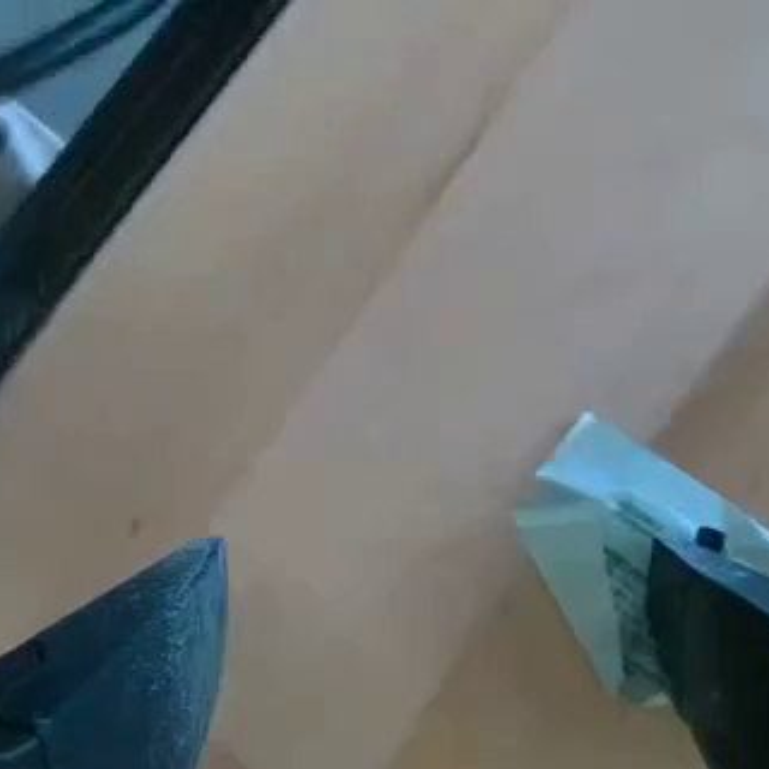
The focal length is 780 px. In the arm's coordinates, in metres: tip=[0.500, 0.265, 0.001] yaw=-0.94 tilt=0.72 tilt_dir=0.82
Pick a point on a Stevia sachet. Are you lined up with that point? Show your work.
Stevia sachet: pixel (630, 573)
Spot straight below the gripper: (449, 567)
Offset right in the picture ≈ 0.022 m
Offset up in the picture ≈ -0.004 m
Picture right, in the arm's axes = (cos(yaw), sin(yaw)) = (cos(-0.94), sin(-0.94)) = (0.590, -0.808)
Picture up, in the arm's axes = (-sin(yaw), cos(yaw)) = (0.808, 0.590)
Move = offset right * picture right + offset up * picture up = 0.022 * (0.590, -0.808) + (-0.004) * (0.808, 0.590) = (0.010, -0.020) m
Goal = tip + move = (0.500, 0.265) + (0.010, -0.020) = (0.510, 0.245) m
Distance to move = sqrt(0.010^2 + (-0.020)^2) = 0.022 m
Lined up (within 0.02 m)? 0.022 >= 0.02, so no
